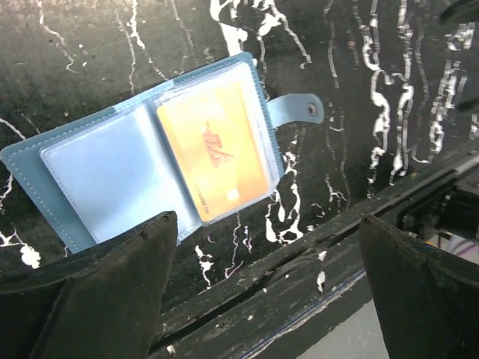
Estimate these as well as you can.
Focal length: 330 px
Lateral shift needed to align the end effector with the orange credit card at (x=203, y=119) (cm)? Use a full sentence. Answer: The sideways correction needed to align the end effector with the orange credit card at (x=203, y=119) is 4.0 cm left.
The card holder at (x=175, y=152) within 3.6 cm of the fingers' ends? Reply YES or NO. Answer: NO
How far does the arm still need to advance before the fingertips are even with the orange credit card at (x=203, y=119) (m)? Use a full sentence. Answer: The remaining forward travel before the fingers are even with the orange credit card at (x=203, y=119) is 0.078 m.
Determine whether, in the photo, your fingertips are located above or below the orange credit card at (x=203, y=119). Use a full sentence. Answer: The fingertips appear below the orange credit card at (x=203, y=119) in the photo.
